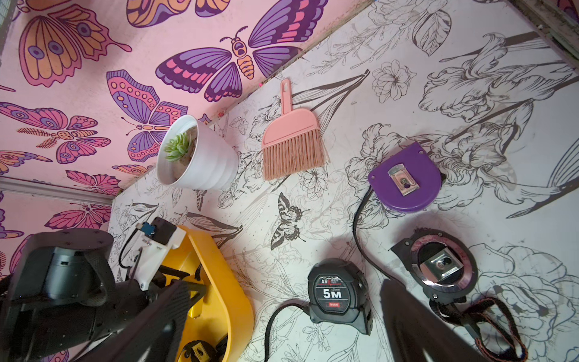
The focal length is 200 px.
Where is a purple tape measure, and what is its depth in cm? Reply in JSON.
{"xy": [405, 181], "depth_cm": 23.1}
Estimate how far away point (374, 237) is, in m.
0.262
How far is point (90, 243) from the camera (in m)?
0.219
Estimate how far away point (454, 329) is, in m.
0.203
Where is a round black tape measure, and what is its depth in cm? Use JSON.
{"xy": [336, 281], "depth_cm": 23.3}
